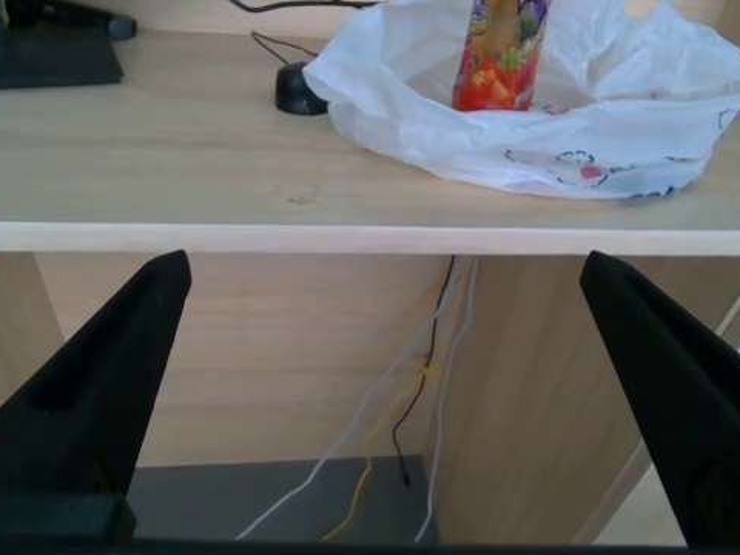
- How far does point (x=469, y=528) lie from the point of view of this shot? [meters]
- Approx. 0.902 meters.
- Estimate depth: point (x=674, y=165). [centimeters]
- Approx. 34.9 centimeters.
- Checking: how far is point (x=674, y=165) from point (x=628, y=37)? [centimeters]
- Approx. 13.1 centimeters.
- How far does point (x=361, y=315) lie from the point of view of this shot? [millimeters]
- Approx. 930 millimeters.
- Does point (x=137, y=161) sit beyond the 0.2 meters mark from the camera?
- Yes.
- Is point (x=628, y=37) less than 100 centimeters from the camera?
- Yes.
